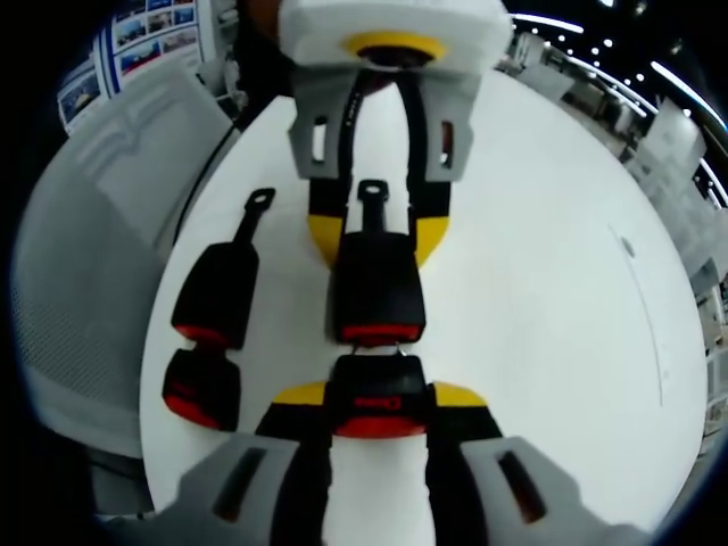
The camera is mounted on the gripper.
Compute the depth of the surface at (x=423, y=427) in camera coordinates.
Answer:
Depth: 0.102 metres.
Determine whether the surface at (x=278, y=182) or the surface at (x=513, y=348) is closer to the camera.
Answer:
The surface at (x=513, y=348) is closer to the camera.
Tell me the distance from the viewpoint to the surface at (x=360, y=421).
Answer:
Approximately 0.102 metres.
How far back from the lens is the surface at (x=272, y=297)?
Answer:
Maybe 0.161 metres.
Checking: how far is the surface at (x=555, y=416) from my camera right now?
Answer:
Roughly 0.119 metres from the viewpoint.
